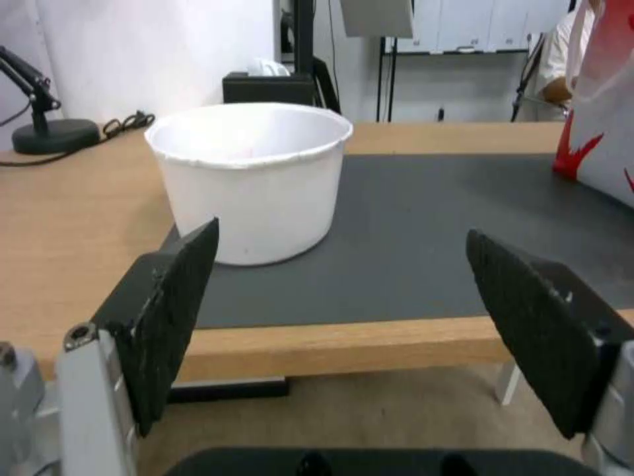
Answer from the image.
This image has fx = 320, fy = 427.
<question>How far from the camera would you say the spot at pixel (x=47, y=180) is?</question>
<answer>Roughly 525 mm from the viewpoint.</answer>
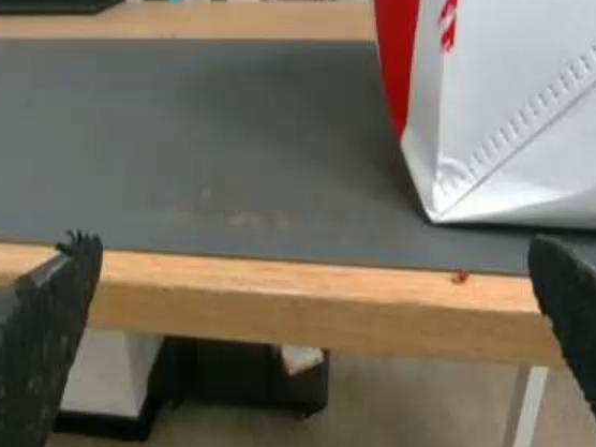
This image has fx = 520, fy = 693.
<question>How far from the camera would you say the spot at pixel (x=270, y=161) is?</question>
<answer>Roughly 367 mm from the viewpoint.</answer>
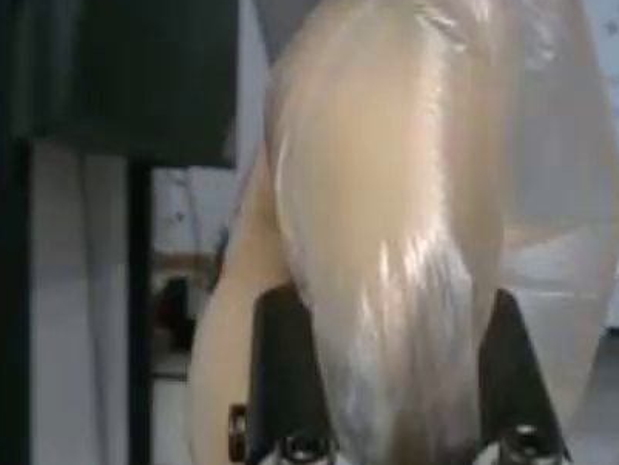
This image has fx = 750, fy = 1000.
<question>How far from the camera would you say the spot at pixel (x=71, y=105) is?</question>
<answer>Roughly 798 mm from the viewpoint.</answer>
